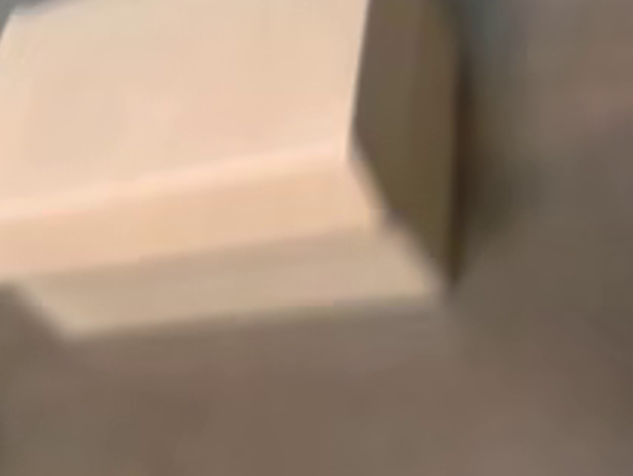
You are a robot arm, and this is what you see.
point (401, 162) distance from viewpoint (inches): 14.7
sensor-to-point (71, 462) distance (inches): 17.2
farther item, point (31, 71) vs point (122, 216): point (31, 71)
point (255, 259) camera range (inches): 15.5
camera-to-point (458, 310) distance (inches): 15.8
